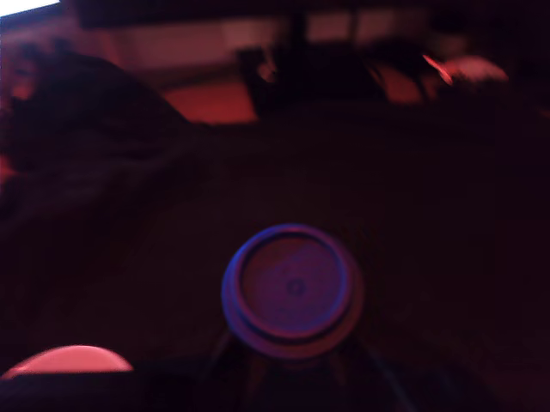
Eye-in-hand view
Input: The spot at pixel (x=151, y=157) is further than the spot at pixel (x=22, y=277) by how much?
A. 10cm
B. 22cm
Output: A.
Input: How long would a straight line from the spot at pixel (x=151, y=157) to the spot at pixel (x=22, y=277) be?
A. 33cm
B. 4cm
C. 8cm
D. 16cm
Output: D.
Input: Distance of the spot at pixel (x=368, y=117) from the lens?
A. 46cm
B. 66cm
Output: A.
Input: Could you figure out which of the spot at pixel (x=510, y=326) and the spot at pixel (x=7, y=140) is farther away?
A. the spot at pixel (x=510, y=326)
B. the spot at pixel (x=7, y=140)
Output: B.
